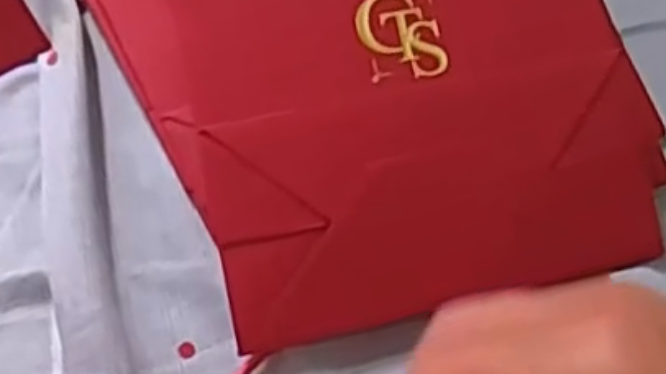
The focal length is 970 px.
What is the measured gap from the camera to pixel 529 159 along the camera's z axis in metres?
0.298

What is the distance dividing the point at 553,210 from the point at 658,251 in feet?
0.136

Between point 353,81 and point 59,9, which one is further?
point 59,9

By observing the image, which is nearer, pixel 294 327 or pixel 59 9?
pixel 294 327

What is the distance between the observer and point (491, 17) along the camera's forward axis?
307 mm

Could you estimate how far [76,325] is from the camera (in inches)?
11.73

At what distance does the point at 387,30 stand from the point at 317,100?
0.033 meters

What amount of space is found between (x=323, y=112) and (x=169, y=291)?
0.250 feet

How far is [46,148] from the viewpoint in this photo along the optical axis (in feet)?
1.067

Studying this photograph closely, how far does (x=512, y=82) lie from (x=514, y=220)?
0.045 m

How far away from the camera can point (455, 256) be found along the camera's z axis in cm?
29.0

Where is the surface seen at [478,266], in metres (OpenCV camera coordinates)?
(0.044, 0.024, 0.290)

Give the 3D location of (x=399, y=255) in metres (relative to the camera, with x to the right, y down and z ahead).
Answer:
(0.020, 0.020, 0.292)

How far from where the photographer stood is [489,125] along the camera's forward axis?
30.1 cm

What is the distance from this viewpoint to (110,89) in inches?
13.67

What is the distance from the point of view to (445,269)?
290 millimetres

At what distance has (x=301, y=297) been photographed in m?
0.293

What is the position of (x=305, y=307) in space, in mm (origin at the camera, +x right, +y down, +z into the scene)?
(-8, 35, 293)

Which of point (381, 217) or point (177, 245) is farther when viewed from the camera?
point (177, 245)

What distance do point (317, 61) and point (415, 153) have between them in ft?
0.139

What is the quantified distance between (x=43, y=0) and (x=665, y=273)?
0.779 feet
